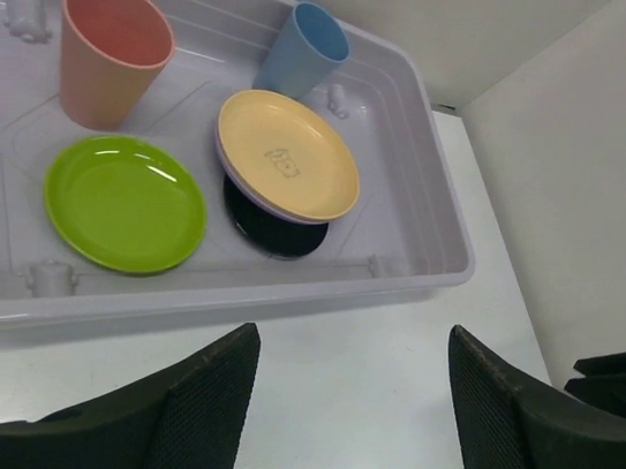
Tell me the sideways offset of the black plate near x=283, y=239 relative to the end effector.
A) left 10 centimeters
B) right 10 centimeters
A

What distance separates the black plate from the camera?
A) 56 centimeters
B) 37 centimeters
A

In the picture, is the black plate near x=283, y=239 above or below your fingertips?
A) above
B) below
A

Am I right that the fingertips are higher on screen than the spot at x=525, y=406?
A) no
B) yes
B

